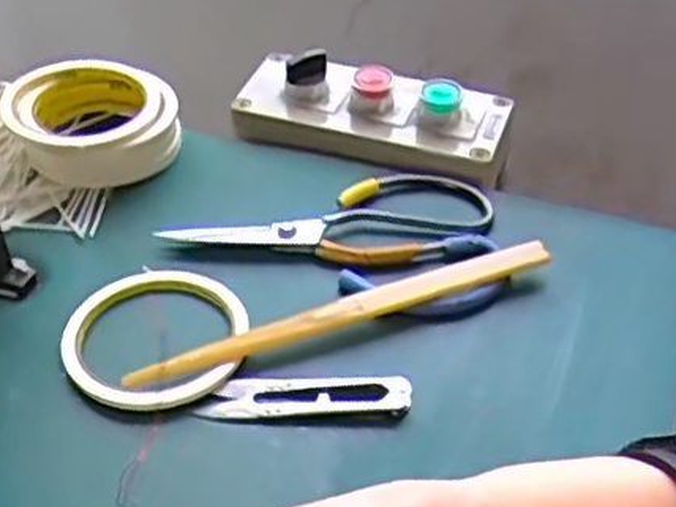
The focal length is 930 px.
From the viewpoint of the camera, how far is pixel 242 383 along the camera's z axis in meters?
0.457

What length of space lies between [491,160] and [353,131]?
0.301 ft

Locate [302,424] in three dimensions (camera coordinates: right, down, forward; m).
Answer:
(-0.017, 0.081, 0.442)

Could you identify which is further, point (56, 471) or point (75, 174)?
point (75, 174)

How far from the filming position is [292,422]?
0.443m

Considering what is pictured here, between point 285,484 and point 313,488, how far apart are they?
1.4 centimetres

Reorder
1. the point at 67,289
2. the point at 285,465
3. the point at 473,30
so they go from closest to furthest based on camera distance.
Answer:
the point at 285,465 < the point at 67,289 < the point at 473,30

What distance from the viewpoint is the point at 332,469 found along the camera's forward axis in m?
0.437

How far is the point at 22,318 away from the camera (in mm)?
491

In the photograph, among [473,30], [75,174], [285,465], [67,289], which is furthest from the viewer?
[473,30]

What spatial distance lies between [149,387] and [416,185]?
21.8cm

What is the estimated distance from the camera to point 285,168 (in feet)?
1.973

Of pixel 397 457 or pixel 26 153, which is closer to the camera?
pixel 397 457

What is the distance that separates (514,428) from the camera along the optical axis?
1.503 feet

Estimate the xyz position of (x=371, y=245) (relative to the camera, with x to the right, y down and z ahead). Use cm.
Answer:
(2.0, -0.5, 53.5)

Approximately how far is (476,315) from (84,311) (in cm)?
20.6

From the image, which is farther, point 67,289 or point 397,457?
point 67,289

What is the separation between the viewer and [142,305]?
1.647 feet

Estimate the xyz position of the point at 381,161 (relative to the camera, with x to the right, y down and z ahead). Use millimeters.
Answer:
(28, -59, 597)

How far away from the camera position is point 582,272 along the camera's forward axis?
20.39 inches

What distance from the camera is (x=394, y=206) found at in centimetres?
56.2

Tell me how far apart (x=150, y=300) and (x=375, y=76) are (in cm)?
20.7

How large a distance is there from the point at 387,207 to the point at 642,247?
0.149 metres
